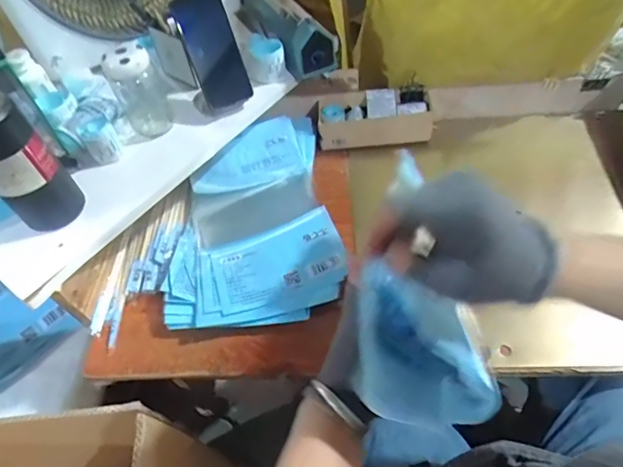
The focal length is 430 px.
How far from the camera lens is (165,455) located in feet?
1.542

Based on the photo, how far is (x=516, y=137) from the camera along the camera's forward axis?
777mm

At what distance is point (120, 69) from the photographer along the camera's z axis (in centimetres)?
59.1

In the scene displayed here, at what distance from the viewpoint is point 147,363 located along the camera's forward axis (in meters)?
0.584

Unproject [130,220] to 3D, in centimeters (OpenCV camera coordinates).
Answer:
(-26.5, -1.9, 62.4)

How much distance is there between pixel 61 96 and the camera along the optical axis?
69.6 centimetres

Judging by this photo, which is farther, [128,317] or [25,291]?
[128,317]

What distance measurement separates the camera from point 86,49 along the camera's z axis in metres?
0.745

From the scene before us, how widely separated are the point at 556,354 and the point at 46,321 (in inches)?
32.77

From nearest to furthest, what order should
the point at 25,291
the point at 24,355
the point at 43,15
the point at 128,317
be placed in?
the point at 25,291 < the point at 128,317 < the point at 43,15 < the point at 24,355

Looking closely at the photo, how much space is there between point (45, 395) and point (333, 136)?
0.687 metres

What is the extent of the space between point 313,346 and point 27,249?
1.320 feet

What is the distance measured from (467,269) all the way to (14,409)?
0.810 m

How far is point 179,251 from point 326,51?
41.7cm

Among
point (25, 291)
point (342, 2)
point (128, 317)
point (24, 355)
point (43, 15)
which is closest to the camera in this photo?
point (25, 291)

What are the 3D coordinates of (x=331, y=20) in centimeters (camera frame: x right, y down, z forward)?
(5.0, -52.3, 104.4)

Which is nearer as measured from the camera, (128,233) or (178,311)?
(178,311)

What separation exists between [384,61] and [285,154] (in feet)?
0.888

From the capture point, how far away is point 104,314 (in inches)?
24.34

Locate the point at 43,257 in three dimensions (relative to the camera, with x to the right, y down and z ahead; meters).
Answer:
(-0.349, 0.032, 0.553)

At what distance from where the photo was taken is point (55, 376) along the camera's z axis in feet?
2.499

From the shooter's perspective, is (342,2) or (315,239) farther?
(342,2)

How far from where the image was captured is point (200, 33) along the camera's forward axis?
25.25 inches
